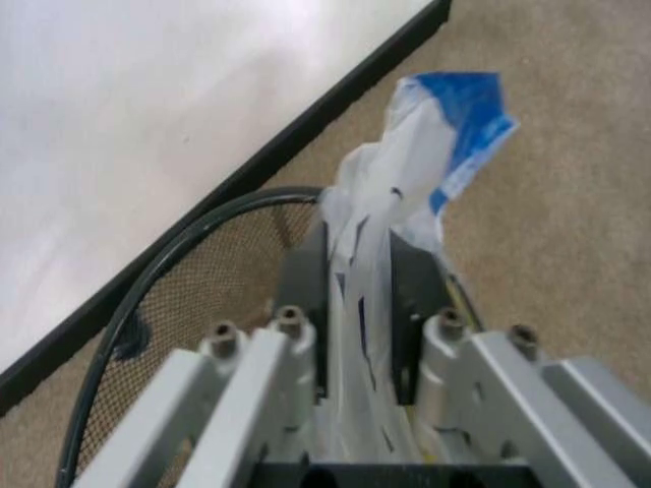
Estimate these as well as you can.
[INFO] camera-to-spot at x=259, y=50 distance: 40.2 centimeters
[INFO] camera-to-spot at x=532, y=160 distance: 50.7 centimeters
[INFO] nearer to lens (the spot at x=593, y=179 / the spot at x=620, y=317): the spot at x=620, y=317
[INFO] the spot at x=260, y=27 depth estimate: 38.6 centimeters
[INFO] the spot at x=17, y=426 range from camera: 43.9 centimeters
[INFO] the spot at x=77, y=85 camera distance: 29.9 centimeters
